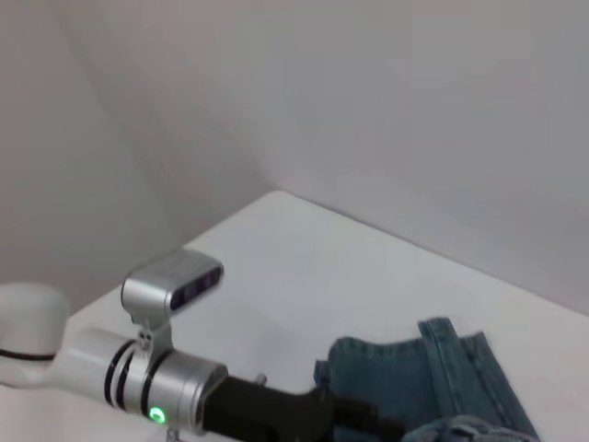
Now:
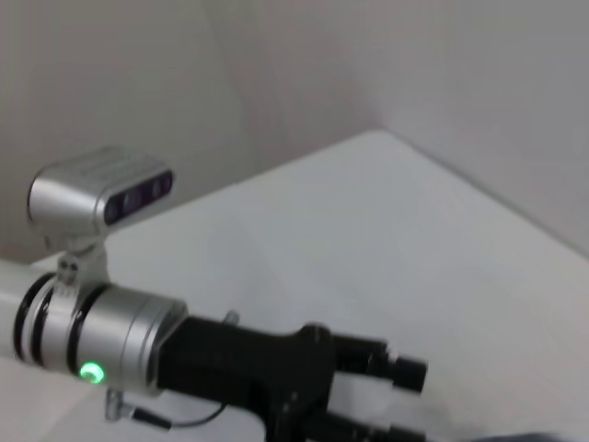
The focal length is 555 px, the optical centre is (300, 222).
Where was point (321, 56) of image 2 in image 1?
[221, 143]
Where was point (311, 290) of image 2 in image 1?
[249, 309]
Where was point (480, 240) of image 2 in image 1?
[355, 250]
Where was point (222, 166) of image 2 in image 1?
[154, 245]
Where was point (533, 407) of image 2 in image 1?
[394, 338]
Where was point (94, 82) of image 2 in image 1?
[28, 196]
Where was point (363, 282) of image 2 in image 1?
[283, 295]
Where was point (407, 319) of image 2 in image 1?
[315, 310]
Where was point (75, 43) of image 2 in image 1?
[8, 167]
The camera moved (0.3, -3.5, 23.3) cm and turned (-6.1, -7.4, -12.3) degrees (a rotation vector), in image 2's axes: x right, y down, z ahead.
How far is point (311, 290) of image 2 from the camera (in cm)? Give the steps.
Match in image 1: (249, 309)
Lens distortion: small
Corrected for the turn = (249, 309) rotated by (6.1, 7.4, 12.3) degrees = (310, 244)
Disparity in y = 244 − 290 = -46 px
Pixels from centre = 244 − 222 = 22 px
Depth = (focal length × move down − pixels from centre × move ahead) ÷ disparity = (555 × (-3.5) − 22 × 23.3) ÷ (-46) = (-1942.5 − 512.6) ÷ (-46) = -2455.1 ÷ (-46) = 53.4 cm
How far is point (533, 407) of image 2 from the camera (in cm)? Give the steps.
Match in image 1: (394, 338)
Lens distortion: small
Corrected for the turn = (394, 338) rotated by (6.1, 7.4, 12.3) degrees = (446, 305)
Disparity in y = 305 − 407 = -102 px
Pixels from centre = 305 − 222 = 83 px
Depth = (focal length × move down − pixels from centre × move ahead) ÷ disparity = (555 × (-3.5) − 83 × 23.3) ÷ (-102) = (-1942.5 − 1933.9) ÷ (-102) = -3876.4 ÷ (-102) = 38.0 cm
